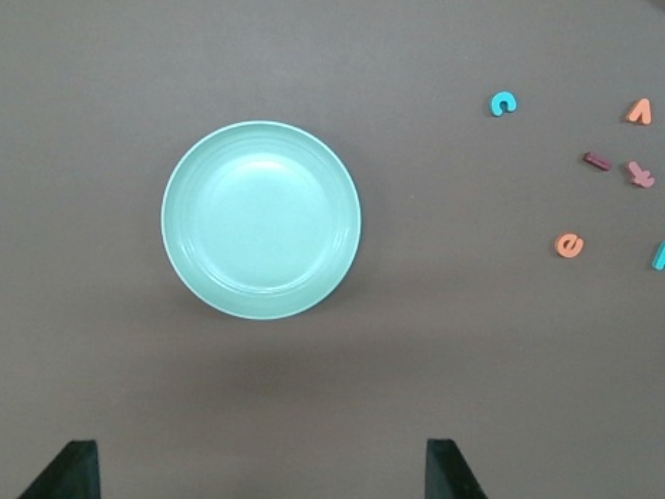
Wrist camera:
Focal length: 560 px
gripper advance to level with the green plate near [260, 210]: 40.9 cm
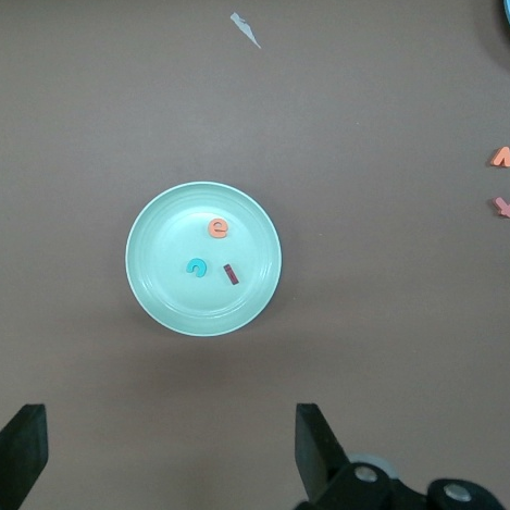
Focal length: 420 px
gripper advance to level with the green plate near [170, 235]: 39.3 cm
